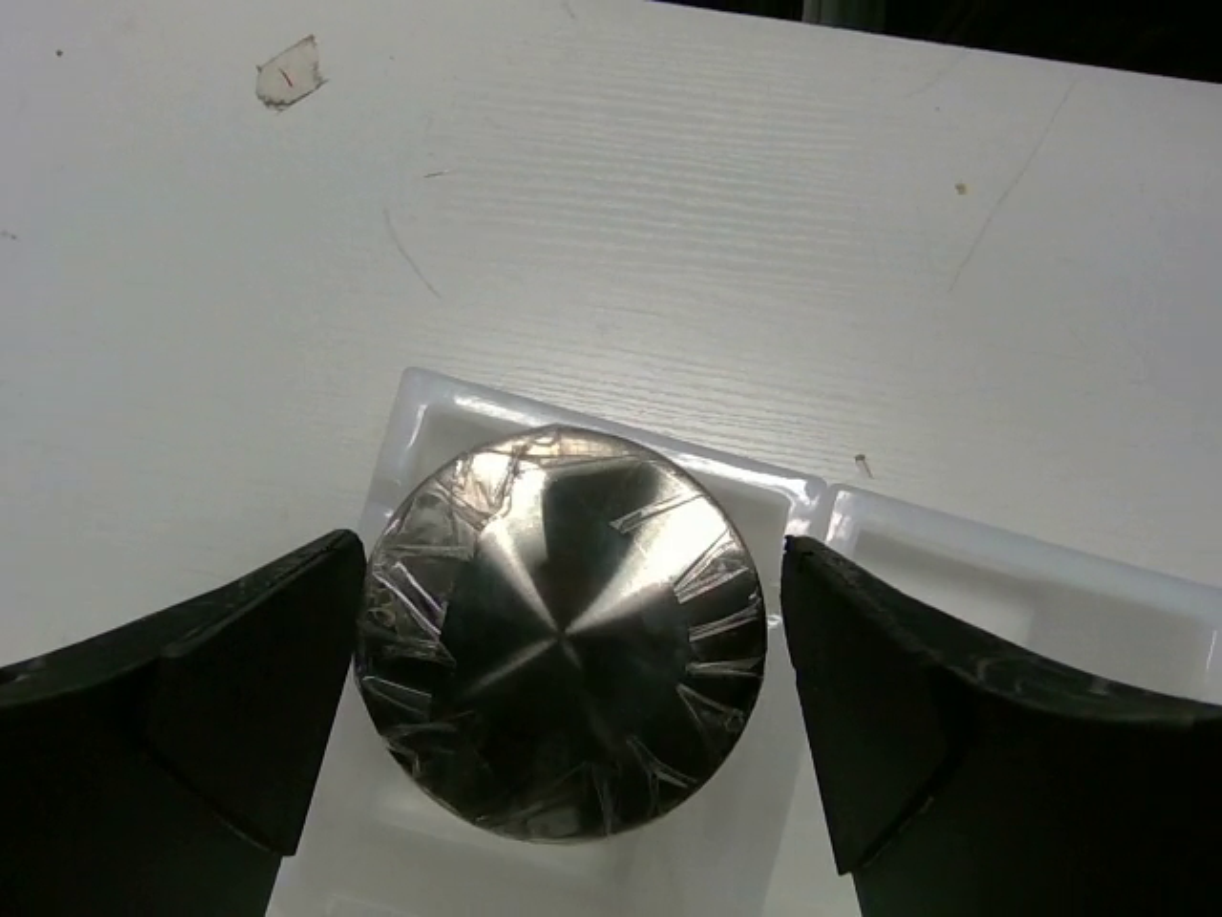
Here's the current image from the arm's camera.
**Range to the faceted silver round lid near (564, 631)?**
Around 12.1 centimeters.

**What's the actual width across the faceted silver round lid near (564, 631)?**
I'd say 6.7 centimeters.

